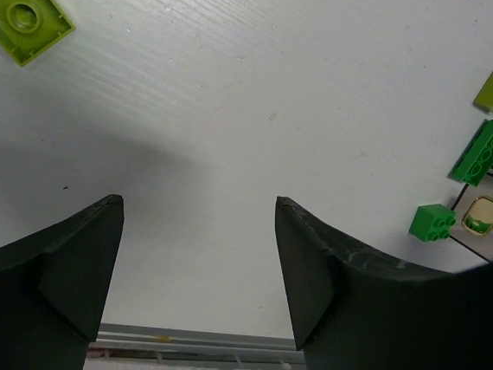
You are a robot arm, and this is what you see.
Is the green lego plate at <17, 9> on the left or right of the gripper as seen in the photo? left
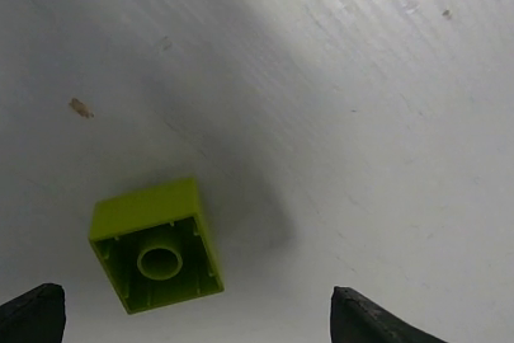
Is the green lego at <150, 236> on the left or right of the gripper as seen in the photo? left
